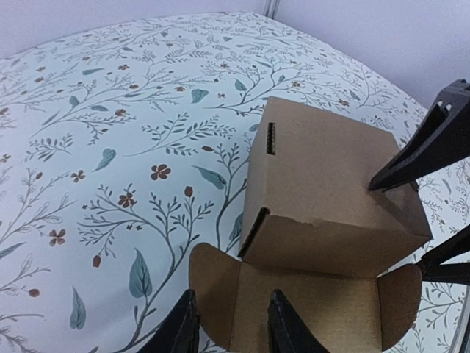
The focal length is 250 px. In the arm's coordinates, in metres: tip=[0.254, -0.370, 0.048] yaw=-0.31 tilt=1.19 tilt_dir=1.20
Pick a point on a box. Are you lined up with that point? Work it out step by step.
Box: at (320, 237)
Going straight down, the gripper lands at: (221, 317)
Error right in the picture ~ 0.045 m
Error up in the picture ~ 0.033 m
Picture right, in the arm's axes = (cos(yaw), sin(yaw)) = (cos(-0.31), sin(-0.31)) = (0.952, -0.305)
Picture up, in the arm's axes = (-sin(yaw), cos(yaw)) = (0.305, 0.952)
Move = error right * picture right + error up * picture up = 0.045 * (0.952, -0.305) + 0.033 * (0.305, 0.952) = (0.053, 0.018) m
New position = tip + move = (0.254, -0.370) + (0.053, 0.018) = (0.307, -0.352) m
Length of the move = sqrt(0.053**2 + 0.018**2) = 0.056 m
Lined up (within 0.02 m)? 0.056 >= 0.02, so no
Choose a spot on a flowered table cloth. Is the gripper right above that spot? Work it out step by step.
Flowered table cloth: at (129, 119)
Going straight down, the gripper lands at: (221, 317)
Error right in the picture ~ -0.097 m
Error up in the picture ~ 0.168 m
Picture right, in the arm's axes = (cos(yaw), sin(yaw)) = (cos(-0.31), sin(-0.31)) = (0.952, -0.305)
Picture up, in the arm's axes = (-sin(yaw), cos(yaw)) = (0.305, 0.952)
Move = error right * picture right + error up * picture up = -0.097 * (0.952, -0.305) + 0.168 * (0.305, 0.952) = (-0.041, 0.190) m
New position = tip + move = (0.254, -0.370) + (-0.041, 0.190) = (0.213, -0.180) m
Length of the move = sqrt((-0.041)**2 + 0.190**2) = 0.194 m
Lined up (within 0.02 m)? 0.194 >= 0.02, so no
